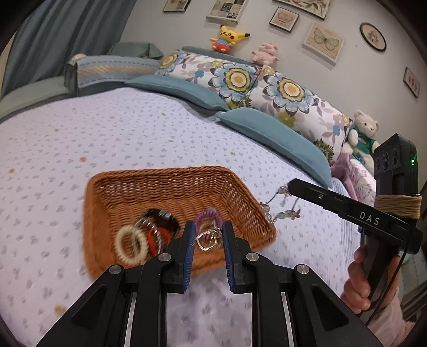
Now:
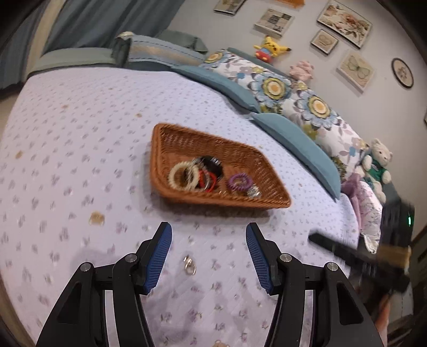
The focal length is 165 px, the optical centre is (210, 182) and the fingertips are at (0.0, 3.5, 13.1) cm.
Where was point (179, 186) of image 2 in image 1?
[129, 256]
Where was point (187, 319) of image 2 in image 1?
out of view
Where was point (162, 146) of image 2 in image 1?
[105, 201]
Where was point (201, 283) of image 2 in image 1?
out of view
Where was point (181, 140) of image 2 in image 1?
[125, 186]
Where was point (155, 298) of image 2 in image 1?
out of view
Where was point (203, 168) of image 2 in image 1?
[152, 226]
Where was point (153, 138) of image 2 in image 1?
[86, 202]
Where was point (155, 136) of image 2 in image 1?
[87, 199]
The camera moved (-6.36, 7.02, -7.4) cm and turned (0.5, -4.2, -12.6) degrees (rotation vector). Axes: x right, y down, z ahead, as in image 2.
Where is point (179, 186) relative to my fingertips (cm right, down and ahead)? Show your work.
In image 1: (129, 256)
Lens distortion: too large to triangulate
Estimated depth ≈ 28.1 cm
Right of the camera = (x − centre x) × depth / focal length = (179 − 210) × 28.1 / 165 = -5.3 cm
Down from the camera = (y − centre y) × depth / focal length = (186 − 182) × 28.1 / 165 = 0.7 cm
Offset = (right, down, depth) − fingertips = (-5.3, 0.7, 28.1) − (0.0, 3.5, 13.1) = (-5.3, -2.8, 15.0) cm
Between the fingers? no
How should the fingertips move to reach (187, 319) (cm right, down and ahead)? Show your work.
In image 1: out of view, so can't triangulate
Estimated depth ≈ 14.2 cm
Right of the camera ≈ -2.7 cm
Down from the camera ≈ 16.0 cm
Offset = (right, down, depth) − fingertips = (-2.7, 16.0, 14.2) − (0.0, 3.5, 13.1) = (-2.7, 12.5, 1.1) cm
Between the fingers? no
